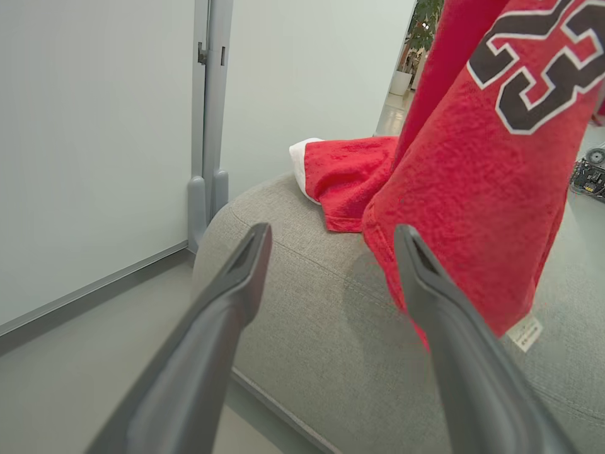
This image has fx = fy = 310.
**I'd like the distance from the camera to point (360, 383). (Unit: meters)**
0.32

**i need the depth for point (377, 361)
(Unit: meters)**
0.30

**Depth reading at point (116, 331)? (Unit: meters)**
0.59

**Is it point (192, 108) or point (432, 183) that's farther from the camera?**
point (192, 108)

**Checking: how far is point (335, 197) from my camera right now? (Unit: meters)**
0.37

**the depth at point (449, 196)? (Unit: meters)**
0.20

